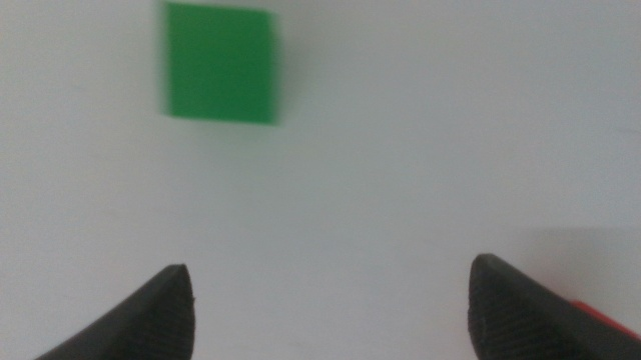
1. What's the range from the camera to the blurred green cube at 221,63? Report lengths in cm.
around 20.6 cm
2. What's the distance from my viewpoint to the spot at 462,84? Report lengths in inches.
around 10.7 in
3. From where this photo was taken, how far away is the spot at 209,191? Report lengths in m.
around 0.259 m
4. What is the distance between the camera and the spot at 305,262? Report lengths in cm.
around 26.9 cm
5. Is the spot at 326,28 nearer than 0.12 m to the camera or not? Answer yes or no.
no
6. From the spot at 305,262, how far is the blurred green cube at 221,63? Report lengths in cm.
around 12.5 cm
